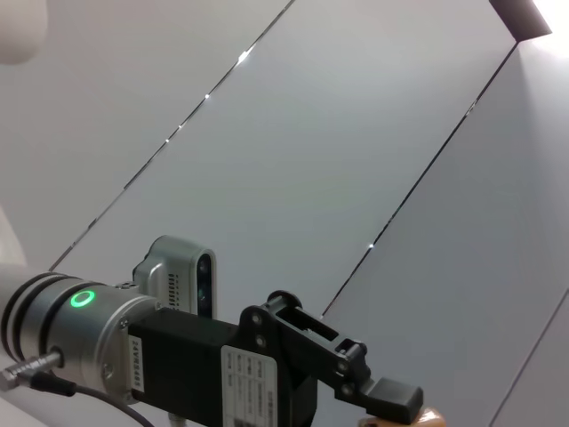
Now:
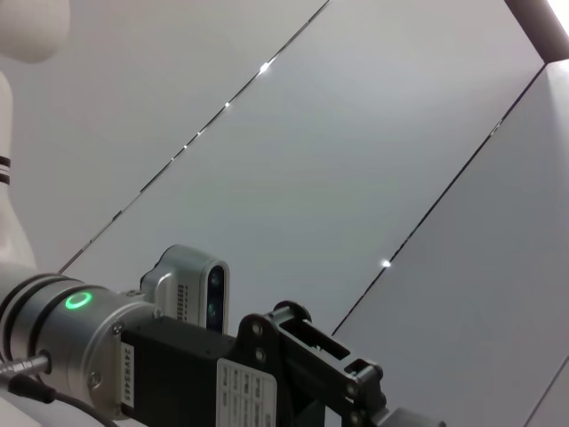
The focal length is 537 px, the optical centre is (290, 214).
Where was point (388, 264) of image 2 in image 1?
[372, 246]
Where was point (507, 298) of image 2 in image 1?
[486, 273]
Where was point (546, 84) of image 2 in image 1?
[518, 62]
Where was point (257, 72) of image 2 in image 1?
[236, 62]
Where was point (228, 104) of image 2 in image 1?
[207, 96]
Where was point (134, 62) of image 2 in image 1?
[113, 58]
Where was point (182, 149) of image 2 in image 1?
[164, 143]
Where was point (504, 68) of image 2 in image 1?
[477, 49]
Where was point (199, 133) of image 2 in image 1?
[180, 127]
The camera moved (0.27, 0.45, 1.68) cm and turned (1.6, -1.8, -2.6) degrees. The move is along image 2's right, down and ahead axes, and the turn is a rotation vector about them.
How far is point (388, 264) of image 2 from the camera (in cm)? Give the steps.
Match in image 1: (372, 246)
Lens distortion: small
Without the rotation = (372, 246) rotated by (-1.6, 1.8, 2.6) degrees = (388, 265)
Shift in y = 265 − 264 = 1 px, too small to triangulate
Depth by eye ≈ 94.7 cm
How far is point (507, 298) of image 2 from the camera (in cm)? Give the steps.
Match in image 1: (486, 273)
Lens distortion: small
Without the rotation = (486, 273) rotated by (-1.6, 1.8, 2.6) degrees = (503, 298)
Shift in x = 503 − 507 = -4 px, too small to triangulate
Depth by eye ≈ 72.4 cm
